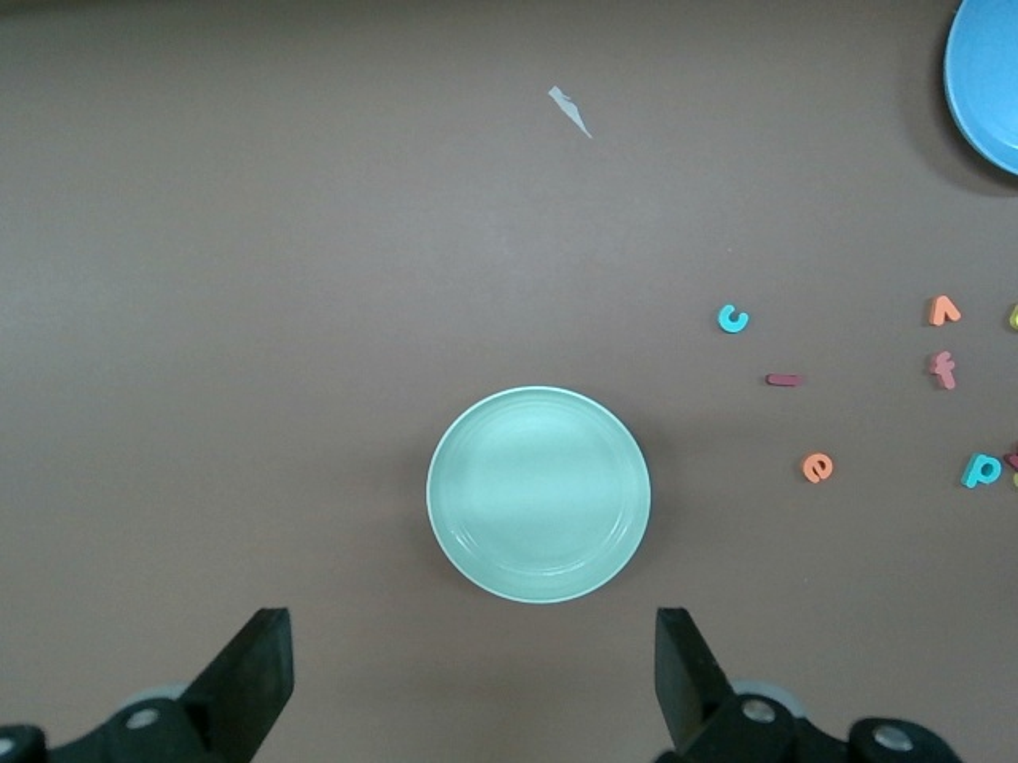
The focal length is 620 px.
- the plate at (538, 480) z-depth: 561 mm.
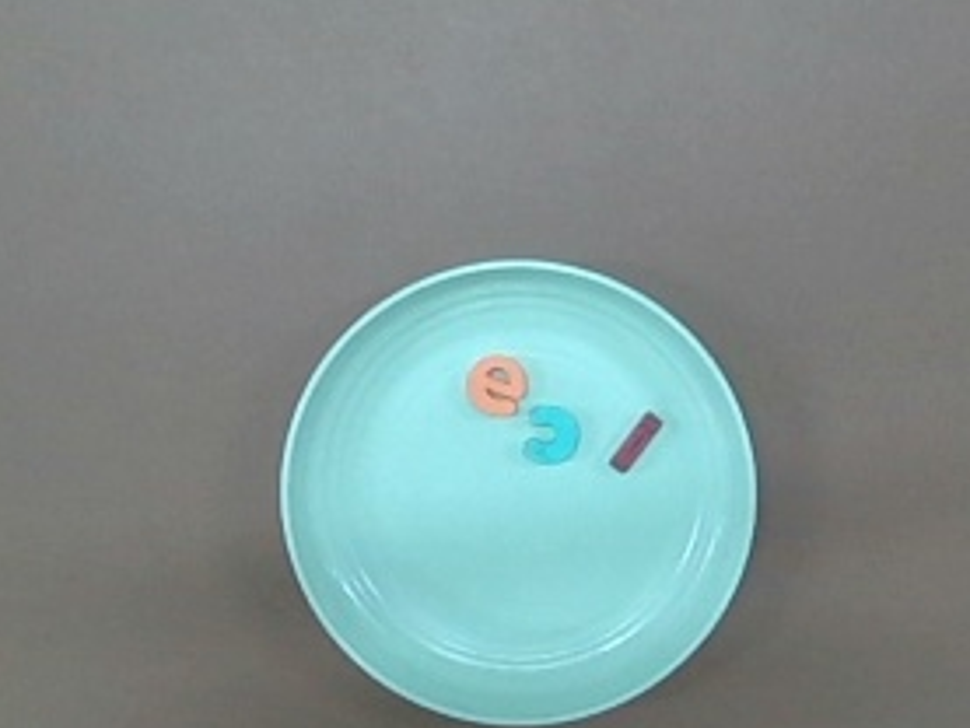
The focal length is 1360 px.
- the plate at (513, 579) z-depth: 587 mm.
